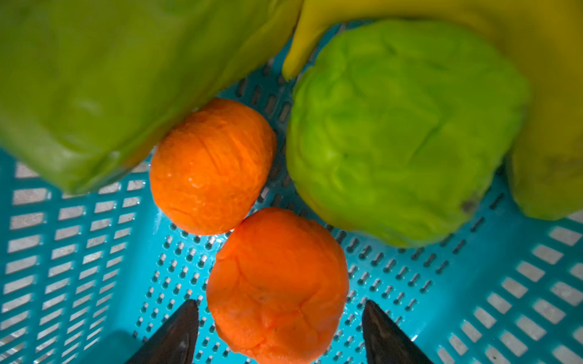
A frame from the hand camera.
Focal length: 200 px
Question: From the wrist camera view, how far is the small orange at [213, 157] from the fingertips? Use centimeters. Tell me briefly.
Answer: 7.0 cm, roughly.

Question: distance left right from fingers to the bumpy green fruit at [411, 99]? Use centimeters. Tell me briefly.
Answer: 3.2 cm right or so.

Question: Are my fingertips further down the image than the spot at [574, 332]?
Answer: No.

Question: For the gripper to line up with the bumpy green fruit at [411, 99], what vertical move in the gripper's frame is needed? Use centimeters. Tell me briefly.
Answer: A correction of 8.4 cm up.

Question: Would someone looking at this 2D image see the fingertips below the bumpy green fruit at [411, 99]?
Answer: Yes.

